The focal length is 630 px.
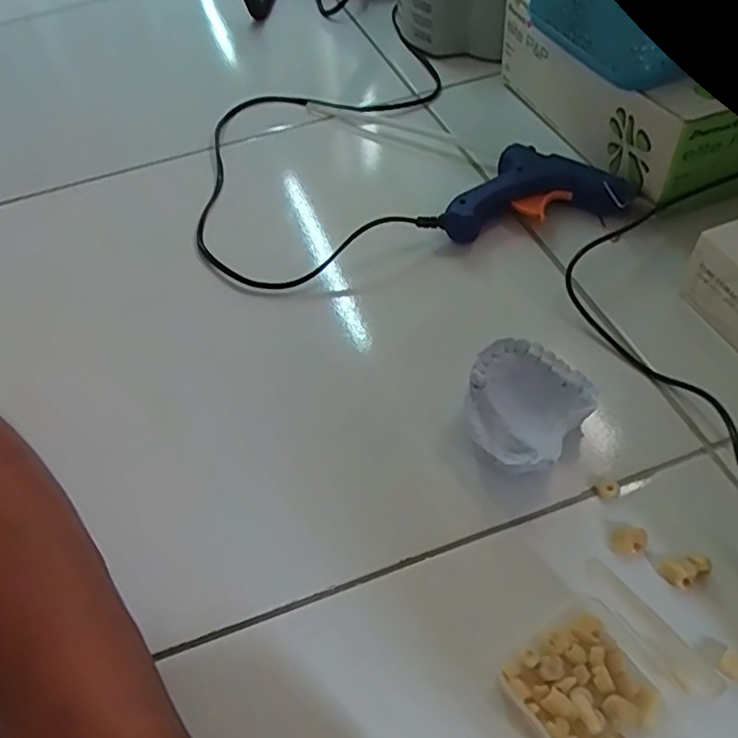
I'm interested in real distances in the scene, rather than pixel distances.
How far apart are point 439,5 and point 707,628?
54.5 cm

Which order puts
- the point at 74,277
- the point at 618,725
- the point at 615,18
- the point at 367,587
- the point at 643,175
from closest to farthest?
the point at 618,725 < the point at 367,587 < the point at 615,18 < the point at 643,175 < the point at 74,277

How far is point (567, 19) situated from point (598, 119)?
0.069 m

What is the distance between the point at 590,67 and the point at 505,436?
0.277 m

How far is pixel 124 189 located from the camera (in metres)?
0.598

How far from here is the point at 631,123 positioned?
0.418m

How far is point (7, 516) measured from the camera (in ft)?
0.865

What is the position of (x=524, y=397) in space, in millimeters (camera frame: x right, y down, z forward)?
(80, 15, 322)

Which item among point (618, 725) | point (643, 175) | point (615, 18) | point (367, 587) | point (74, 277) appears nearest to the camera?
point (618, 725)

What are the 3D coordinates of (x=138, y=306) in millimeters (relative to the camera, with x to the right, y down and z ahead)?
(-285, -77, 779)

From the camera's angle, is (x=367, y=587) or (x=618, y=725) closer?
(x=618, y=725)

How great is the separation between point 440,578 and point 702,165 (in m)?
0.313

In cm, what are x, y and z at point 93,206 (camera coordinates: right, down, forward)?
(-26.1, -15.4, 59.4)

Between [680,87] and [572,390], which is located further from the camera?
[680,87]

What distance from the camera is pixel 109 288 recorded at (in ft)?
2.481

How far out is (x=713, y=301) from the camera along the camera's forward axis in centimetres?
36.4

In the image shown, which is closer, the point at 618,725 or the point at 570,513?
the point at 618,725

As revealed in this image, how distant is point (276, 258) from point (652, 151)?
38.3 cm

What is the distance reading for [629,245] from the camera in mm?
419

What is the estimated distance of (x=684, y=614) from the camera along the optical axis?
26.9 centimetres

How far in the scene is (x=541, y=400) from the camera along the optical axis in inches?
12.63

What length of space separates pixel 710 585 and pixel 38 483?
0.298 m

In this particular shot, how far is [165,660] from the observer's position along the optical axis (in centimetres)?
27.8
